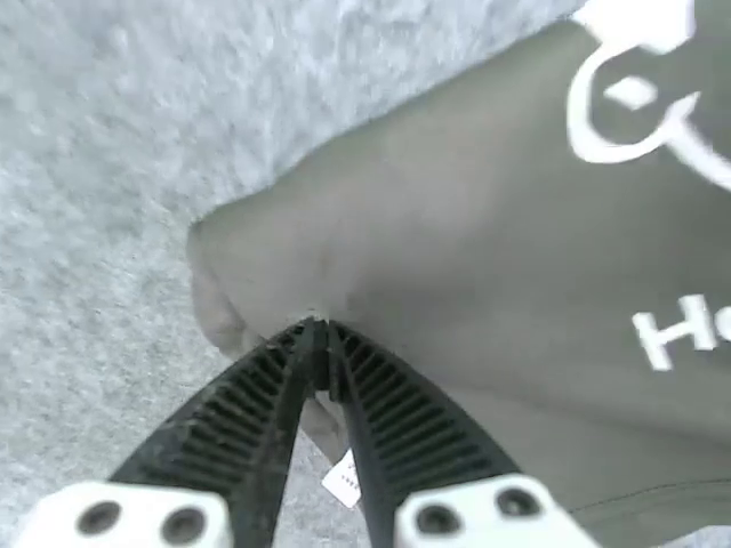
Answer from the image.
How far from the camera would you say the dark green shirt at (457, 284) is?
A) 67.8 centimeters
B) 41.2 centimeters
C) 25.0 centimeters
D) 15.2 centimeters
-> D
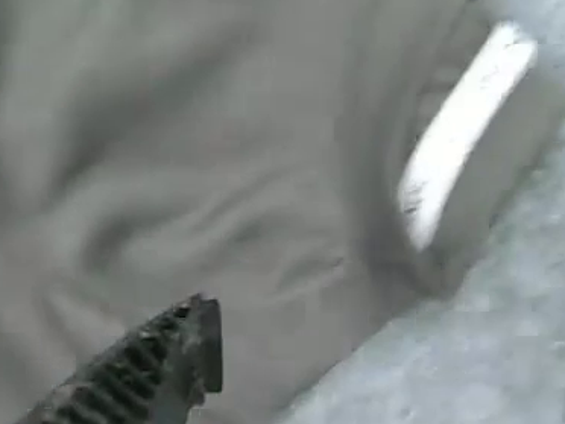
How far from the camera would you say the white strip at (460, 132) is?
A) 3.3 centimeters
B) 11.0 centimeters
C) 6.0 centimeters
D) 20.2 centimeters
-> D
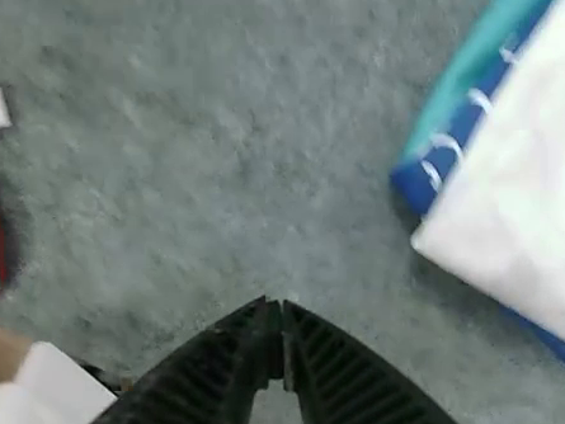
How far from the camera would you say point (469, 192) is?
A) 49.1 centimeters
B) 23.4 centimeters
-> B
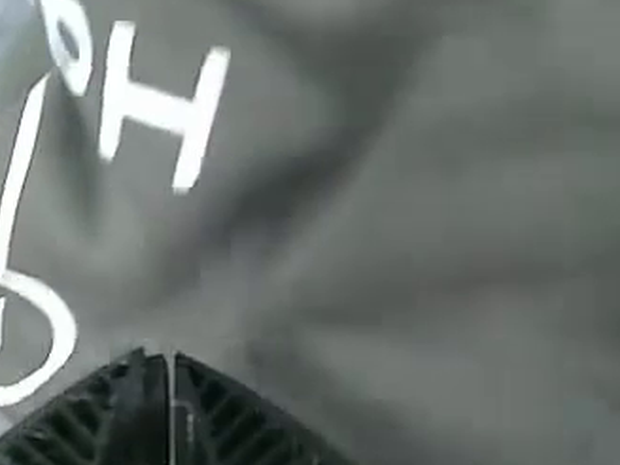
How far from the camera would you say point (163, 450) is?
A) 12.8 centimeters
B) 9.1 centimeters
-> A
